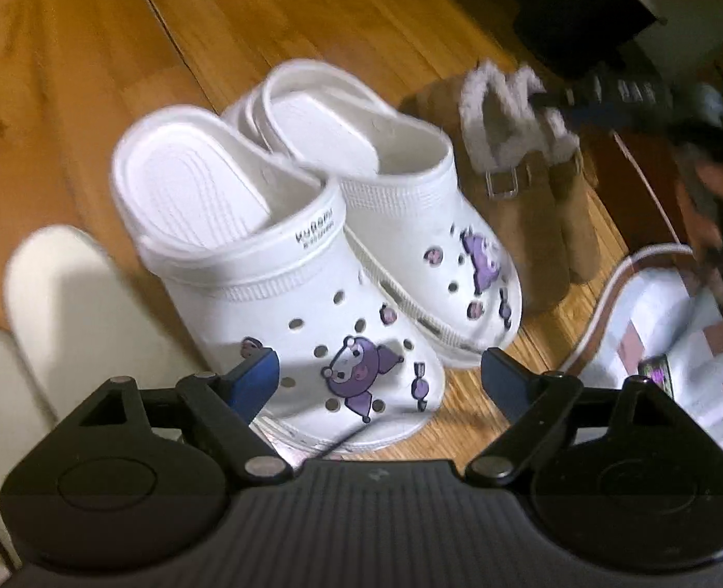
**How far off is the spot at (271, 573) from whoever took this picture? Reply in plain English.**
0.040m from the camera.

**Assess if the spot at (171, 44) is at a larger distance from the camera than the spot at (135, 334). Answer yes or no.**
yes

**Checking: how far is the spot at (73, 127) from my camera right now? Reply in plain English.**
Around 0.247m.

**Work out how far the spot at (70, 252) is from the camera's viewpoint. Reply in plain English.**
Somewhere near 0.201m.

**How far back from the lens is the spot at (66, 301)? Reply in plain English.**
Approximately 0.196m.

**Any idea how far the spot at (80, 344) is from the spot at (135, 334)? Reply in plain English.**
That's roughly 0.039m.

